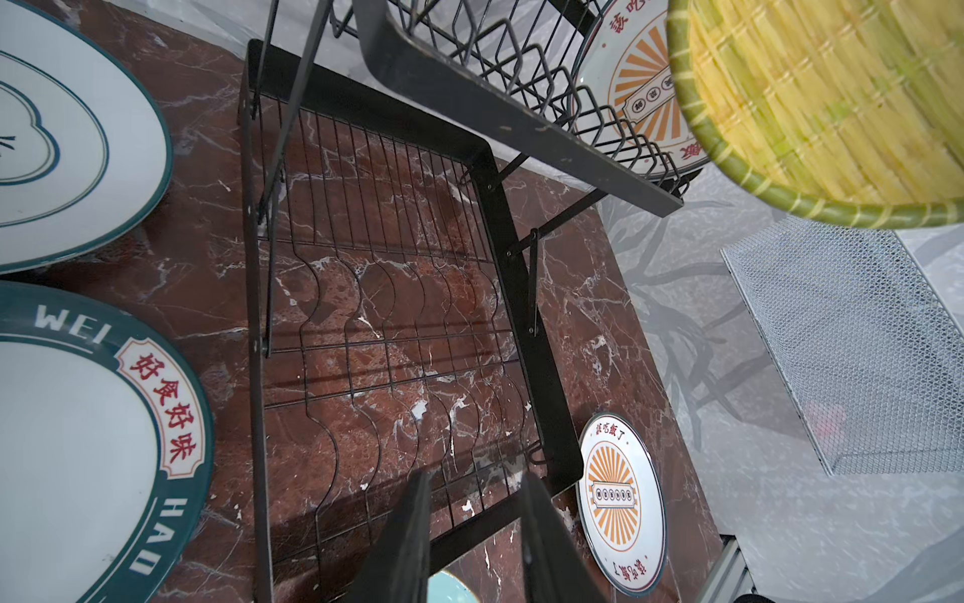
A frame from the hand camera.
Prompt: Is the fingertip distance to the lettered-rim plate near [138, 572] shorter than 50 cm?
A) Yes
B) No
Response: A

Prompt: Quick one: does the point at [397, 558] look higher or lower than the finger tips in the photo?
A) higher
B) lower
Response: B

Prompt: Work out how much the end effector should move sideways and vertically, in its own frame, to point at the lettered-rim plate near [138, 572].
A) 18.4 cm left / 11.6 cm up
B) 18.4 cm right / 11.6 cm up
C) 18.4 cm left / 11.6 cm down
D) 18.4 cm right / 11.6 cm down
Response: C

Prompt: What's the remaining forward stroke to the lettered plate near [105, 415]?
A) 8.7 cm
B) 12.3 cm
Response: A

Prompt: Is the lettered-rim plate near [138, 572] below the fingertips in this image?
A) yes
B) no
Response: A

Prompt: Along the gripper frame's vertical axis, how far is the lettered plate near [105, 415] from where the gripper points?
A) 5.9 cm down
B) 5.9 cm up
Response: A

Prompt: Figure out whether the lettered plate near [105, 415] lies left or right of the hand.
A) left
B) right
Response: A

